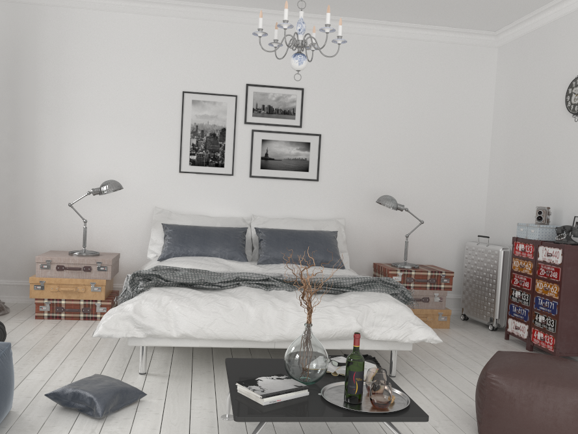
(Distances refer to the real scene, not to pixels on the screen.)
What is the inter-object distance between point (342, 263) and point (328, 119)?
1583 millimetres

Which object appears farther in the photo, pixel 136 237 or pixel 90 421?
pixel 136 237

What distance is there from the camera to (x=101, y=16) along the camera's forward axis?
5.62 metres

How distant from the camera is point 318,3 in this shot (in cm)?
552

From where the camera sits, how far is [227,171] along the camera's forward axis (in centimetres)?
587

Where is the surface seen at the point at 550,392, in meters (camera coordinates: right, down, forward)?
(1.25, 0.84, 2.77)

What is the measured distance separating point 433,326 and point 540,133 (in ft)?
6.74

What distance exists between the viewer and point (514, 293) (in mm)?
5149

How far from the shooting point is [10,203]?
18.3 feet

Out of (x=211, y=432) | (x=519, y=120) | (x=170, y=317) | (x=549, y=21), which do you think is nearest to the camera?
(x=211, y=432)

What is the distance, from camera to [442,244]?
20.6 feet

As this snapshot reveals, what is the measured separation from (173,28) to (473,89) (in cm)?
320

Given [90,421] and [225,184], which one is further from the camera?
[225,184]

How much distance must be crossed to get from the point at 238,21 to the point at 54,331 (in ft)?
11.2

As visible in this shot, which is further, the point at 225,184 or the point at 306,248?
the point at 225,184

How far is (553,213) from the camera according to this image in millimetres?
5125

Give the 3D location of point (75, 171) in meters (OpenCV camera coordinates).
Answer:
(-2.10, -0.45, 5.65)

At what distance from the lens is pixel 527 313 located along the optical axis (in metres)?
4.93

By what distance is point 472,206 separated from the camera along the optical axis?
20.7ft

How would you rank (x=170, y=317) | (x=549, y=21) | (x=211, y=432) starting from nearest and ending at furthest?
1. (x=211, y=432)
2. (x=170, y=317)
3. (x=549, y=21)

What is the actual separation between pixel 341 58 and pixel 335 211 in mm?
1586

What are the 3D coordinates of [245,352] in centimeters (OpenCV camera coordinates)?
(-33, 102, 433)

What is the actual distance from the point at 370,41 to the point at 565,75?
1916 mm
